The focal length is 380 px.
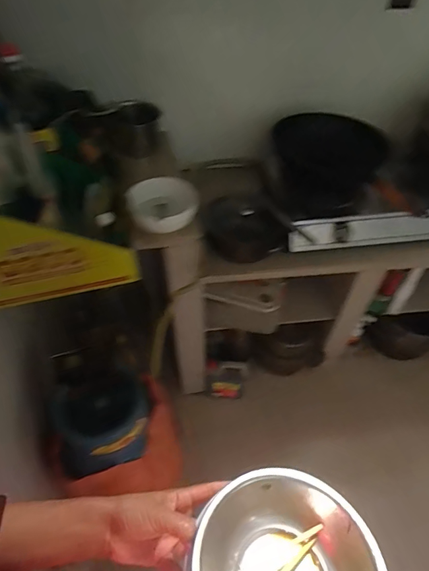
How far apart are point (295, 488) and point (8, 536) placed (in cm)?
30.2

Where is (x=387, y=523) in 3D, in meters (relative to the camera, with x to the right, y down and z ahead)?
(0.679, 0.935, 1.482)

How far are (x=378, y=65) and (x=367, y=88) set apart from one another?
86 millimetres

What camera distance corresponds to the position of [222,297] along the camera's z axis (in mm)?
1241

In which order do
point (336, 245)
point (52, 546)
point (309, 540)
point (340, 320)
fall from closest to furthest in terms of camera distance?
point (52, 546), point (309, 540), point (336, 245), point (340, 320)

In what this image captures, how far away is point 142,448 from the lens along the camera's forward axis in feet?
2.870

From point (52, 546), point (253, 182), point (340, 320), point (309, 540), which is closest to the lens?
point (52, 546)

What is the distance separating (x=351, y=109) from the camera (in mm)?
1517

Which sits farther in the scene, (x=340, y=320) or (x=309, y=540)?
(x=340, y=320)

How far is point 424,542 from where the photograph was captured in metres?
1.406

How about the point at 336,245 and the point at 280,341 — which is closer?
the point at 336,245

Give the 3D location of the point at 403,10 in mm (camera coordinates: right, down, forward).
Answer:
(588, -855, 1177)

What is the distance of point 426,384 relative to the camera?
161.1 cm

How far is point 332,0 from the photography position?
1178mm

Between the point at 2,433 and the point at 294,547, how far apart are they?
72.6 centimetres

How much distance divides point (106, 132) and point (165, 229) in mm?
339

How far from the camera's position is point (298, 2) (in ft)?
3.840

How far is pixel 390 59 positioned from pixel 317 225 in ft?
2.583

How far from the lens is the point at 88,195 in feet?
2.606

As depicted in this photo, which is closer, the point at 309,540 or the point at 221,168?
the point at 309,540

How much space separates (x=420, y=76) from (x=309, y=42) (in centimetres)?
44.3

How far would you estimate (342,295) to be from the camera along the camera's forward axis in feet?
4.241

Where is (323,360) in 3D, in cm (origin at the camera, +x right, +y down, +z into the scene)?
(43.5, 30.0, 151.7)
